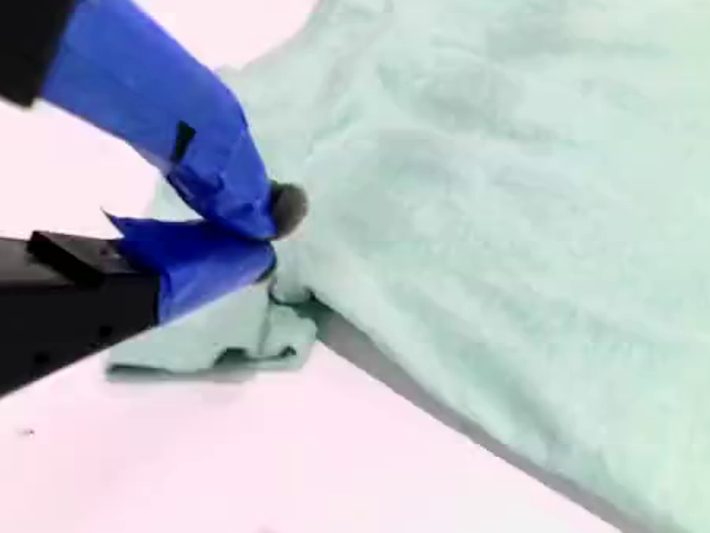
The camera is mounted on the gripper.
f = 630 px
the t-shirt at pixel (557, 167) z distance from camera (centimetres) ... 15.9
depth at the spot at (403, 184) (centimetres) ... 16.4
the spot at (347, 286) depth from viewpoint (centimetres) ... 15.3
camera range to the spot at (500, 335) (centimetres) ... 14.2
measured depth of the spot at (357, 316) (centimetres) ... 14.8
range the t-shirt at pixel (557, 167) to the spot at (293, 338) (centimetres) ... 7.7
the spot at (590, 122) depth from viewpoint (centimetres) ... 16.4
